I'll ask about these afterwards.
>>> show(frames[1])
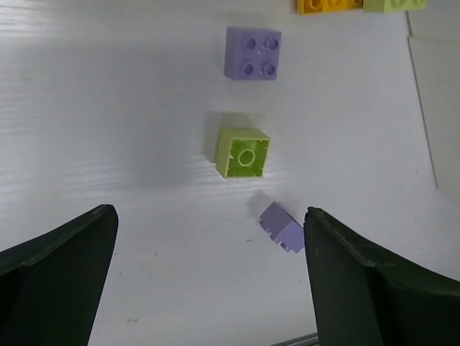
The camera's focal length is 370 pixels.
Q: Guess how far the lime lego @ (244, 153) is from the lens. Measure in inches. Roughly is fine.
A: Looks like 10 inches.
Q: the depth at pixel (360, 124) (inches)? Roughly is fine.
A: 12 inches, roughly.
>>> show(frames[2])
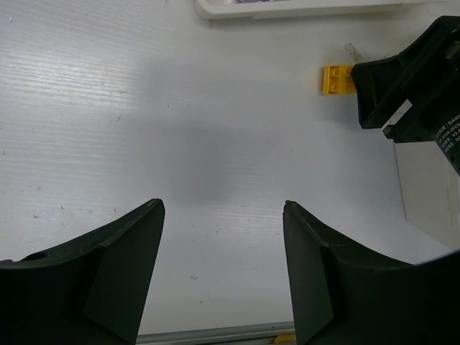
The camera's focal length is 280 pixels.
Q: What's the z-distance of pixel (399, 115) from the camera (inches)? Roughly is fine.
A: It's 11 inches away.
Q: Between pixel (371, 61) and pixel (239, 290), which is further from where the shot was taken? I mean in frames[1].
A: That would be pixel (239, 290).
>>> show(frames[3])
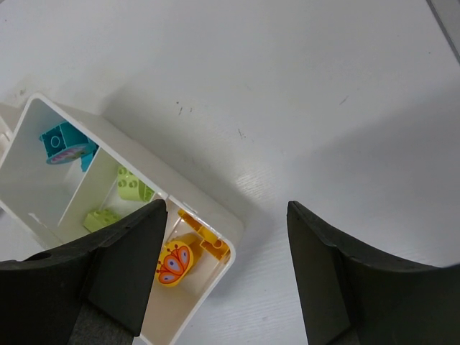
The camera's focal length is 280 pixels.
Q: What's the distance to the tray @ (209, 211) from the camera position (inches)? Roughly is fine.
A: 12 inches or so.
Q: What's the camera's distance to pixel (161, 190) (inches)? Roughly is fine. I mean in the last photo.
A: It's 11 inches away.
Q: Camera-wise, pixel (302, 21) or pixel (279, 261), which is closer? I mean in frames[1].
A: Pixel (302, 21) sits closer.
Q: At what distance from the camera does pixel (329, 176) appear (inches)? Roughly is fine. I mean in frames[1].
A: Looks like 13 inches.
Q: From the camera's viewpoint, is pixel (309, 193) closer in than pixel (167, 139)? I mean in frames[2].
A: nope
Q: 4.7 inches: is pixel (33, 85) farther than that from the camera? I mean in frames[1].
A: yep
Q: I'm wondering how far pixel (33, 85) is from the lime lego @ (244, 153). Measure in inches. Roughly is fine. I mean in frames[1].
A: That's roughly 6 inches.
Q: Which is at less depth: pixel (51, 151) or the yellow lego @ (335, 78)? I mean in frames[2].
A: It's pixel (51, 151).
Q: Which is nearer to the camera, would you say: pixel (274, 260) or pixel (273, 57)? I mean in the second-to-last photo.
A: Pixel (273, 57) is closer to the camera.
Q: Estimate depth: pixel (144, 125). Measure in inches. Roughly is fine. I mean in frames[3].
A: Approximately 15 inches.
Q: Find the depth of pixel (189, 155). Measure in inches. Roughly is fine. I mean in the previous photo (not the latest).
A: 12 inches, roughly.
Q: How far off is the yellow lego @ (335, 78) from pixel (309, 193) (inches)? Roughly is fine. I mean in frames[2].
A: Around 6 inches, point to point.
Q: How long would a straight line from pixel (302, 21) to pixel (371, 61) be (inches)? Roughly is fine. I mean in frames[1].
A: They're about 3 inches apart.
